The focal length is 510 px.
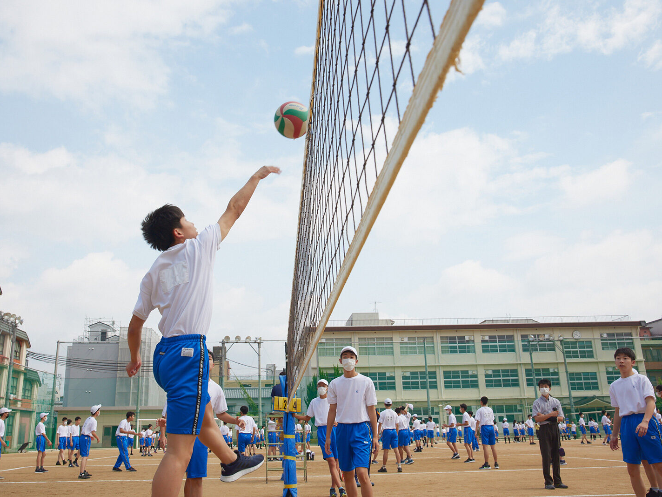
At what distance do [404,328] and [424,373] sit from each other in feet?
13.7

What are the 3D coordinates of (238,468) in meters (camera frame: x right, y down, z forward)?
(-0.60, 1.41, 3.26)

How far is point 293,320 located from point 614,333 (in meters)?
46.5

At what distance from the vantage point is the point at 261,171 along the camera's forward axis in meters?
3.33

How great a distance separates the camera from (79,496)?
8.13m

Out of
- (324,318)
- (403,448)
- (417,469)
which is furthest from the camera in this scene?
(403,448)

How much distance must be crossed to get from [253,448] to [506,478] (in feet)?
39.2

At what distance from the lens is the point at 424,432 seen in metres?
26.9

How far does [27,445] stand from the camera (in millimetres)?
33903

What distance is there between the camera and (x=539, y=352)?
4560 cm

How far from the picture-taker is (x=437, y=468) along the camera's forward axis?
1203 centimetres

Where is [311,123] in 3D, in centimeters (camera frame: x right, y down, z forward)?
(-23, -147, 600)

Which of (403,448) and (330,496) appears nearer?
(330,496)

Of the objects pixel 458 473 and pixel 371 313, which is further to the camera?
pixel 371 313

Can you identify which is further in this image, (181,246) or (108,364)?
(108,364)

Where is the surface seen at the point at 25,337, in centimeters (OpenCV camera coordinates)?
(-2459, 715, 4046)

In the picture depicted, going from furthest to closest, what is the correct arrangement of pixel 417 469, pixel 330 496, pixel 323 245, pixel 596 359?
pixel 596 359, pixel 417 469, pixel 330 496, pixel 323 245

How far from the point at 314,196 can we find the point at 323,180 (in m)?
0.64

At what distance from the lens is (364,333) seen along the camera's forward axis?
45.4m

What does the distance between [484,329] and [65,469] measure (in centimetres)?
3764

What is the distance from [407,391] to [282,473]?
32.6 metres

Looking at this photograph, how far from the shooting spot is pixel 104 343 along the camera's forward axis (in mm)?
47944

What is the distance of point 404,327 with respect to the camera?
149ft
